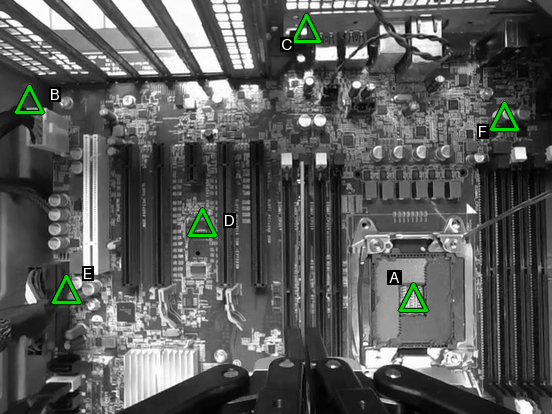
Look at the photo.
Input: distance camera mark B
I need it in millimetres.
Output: approximately 211 millimeters
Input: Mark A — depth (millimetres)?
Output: approximately 213 millimeters
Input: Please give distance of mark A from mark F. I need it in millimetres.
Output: approximately 124 millimeters
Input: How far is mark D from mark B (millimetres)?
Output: approximately 133 millimeters
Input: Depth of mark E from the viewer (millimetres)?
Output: approximately 217 millimeters
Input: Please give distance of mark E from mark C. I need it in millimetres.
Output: approximately 218 millimeters
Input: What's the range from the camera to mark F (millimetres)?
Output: approximately 205 millimeters
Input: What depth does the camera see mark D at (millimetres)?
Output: approximately 218 millimeters
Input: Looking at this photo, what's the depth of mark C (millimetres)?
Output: approximately 192 millimeters
